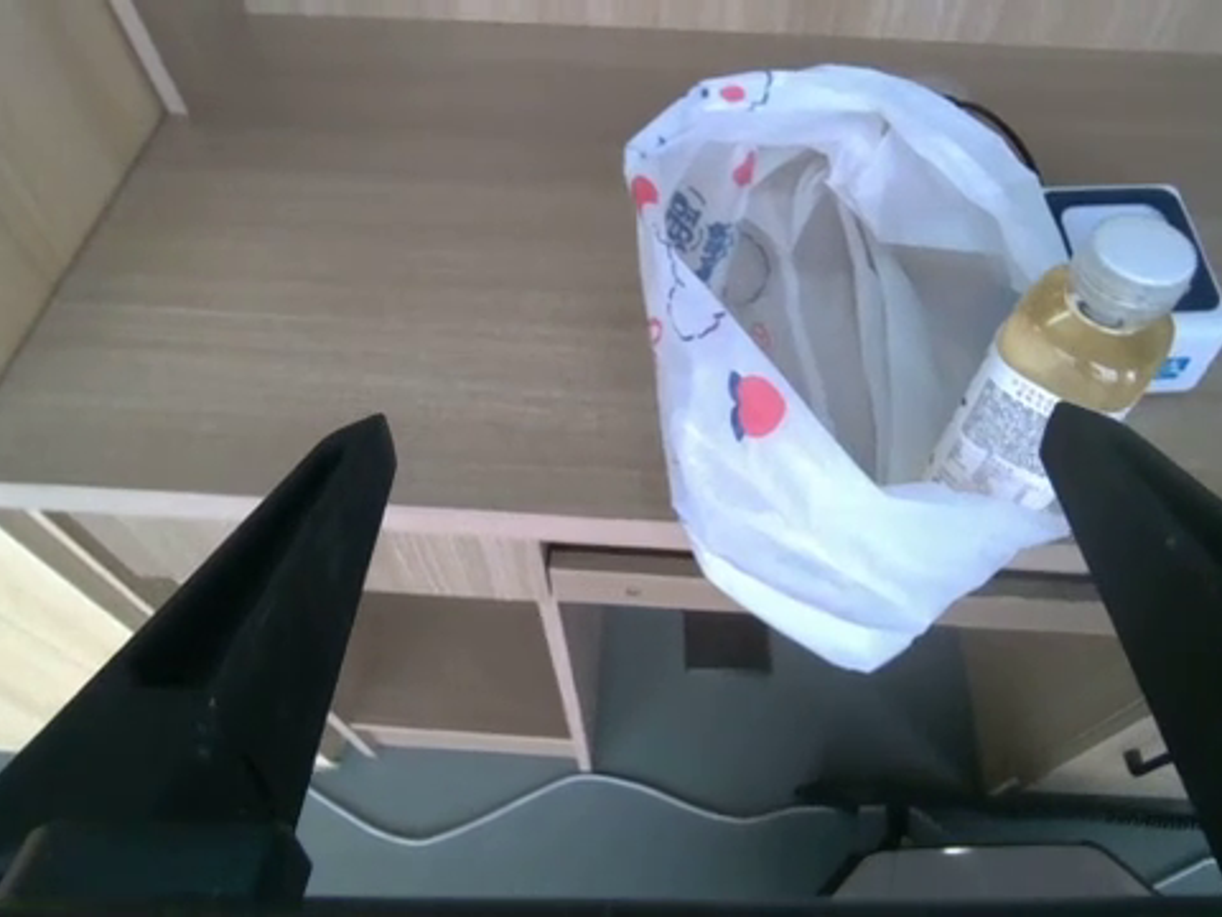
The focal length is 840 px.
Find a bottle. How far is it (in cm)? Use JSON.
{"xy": [1085, 334], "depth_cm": 31.5}
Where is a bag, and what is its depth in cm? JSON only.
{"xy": [849, 240], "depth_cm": 53.3}
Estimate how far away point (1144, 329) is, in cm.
30.5
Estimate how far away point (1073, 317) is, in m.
0.317
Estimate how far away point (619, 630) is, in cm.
113.1
